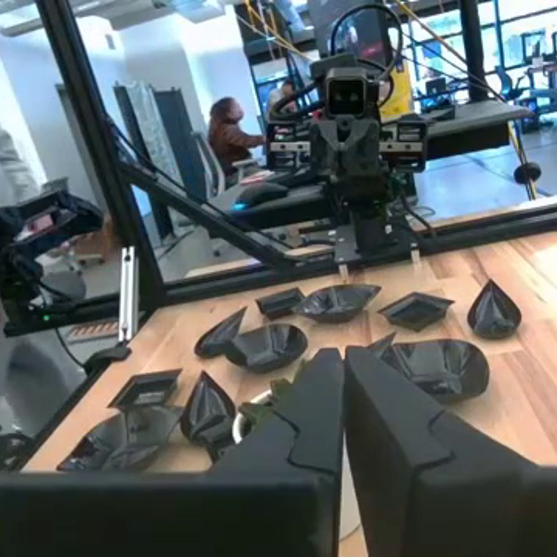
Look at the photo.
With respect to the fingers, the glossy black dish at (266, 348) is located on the left.
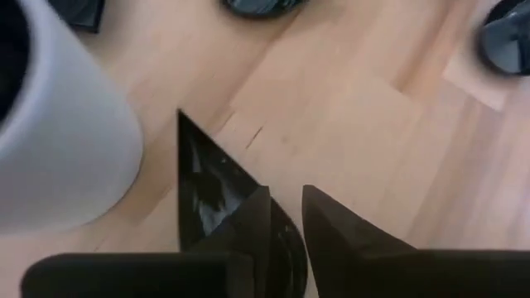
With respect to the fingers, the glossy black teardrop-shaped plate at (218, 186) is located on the left.
